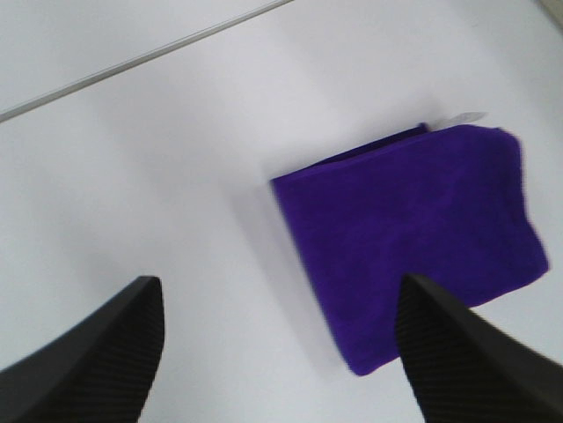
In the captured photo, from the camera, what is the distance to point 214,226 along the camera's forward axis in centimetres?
30.0

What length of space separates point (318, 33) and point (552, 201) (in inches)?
9.44

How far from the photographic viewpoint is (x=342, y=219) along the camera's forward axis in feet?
1.017

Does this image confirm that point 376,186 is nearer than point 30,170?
No

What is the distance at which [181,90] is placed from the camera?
315 mm

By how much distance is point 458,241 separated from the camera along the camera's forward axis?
1.077ft

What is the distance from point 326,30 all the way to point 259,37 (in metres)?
0.057

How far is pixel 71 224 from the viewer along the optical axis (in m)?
0.280

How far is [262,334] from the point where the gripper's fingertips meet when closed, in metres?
0.183

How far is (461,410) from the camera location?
0.086 metres

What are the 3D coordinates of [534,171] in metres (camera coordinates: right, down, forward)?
(0.214, -0.017, 0.368)

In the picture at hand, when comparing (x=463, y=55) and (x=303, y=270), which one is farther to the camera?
(x=463, y=55)

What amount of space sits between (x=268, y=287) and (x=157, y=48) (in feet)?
0.620

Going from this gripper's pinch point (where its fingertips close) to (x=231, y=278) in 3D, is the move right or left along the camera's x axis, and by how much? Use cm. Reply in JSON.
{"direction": "left", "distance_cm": 3.3}

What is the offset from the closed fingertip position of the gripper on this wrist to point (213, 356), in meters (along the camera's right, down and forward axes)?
(-0.043, 0.075, 0.163)

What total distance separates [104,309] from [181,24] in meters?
0.276

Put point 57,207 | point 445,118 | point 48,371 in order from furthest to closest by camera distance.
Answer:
1. point 445,118
2. point 57,207
3. point 48,371

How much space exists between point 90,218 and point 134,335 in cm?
20.7

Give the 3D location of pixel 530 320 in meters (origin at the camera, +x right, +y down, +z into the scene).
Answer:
(0.196, 0.100, 0.342)

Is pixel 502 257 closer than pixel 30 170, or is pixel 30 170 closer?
pixel 30 170

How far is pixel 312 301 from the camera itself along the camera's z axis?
303 millimetres

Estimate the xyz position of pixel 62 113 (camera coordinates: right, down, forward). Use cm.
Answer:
(-14.5, -5.3, 29.2)

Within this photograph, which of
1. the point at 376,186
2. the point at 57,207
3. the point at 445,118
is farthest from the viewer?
the point at 445,118

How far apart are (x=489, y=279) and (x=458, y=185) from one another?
0.074 m

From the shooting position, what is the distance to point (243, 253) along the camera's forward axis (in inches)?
11.84

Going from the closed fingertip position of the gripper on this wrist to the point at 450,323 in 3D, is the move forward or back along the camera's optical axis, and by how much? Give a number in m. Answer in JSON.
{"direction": "back", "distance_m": 0.030}

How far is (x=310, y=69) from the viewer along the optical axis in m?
0.343
